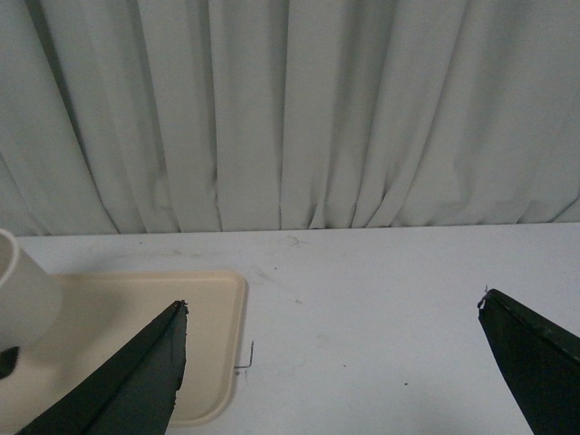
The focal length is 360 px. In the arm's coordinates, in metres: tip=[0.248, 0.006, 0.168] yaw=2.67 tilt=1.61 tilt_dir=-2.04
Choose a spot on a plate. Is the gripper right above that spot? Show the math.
Plate: at (204, 344)
Going straight down, the gripper lands: below the picture
Error right in the picture ~ -0.112 m
Error up in the picture ~ 0.221 m
Picture right, in the arm's axes = (cos(yaw), sin(yaw)) = (cos(2.67), sin(2.67)) = (-0.891, 0.454)
Picture up, in the arm's axes = (-sin(yaw), cos(yaw)) = (-0.454, -0.891)
Move = error right * picture right + error up * picture up = -0.112 * (-0.891, 0.454) + 0.221 * (-0.454, -0.891) = (-0.001, -0.248) m
Target = tip + move = (0.248, 0.006) + (-0.001, -0.248) = (0.247, -0.242) m
Length of the move = sqrt((-0.001)**2 + (-0.248)**2) = 0.248 m
Lined up (within 0.02 m)? 0.248 >= 0.02, so no
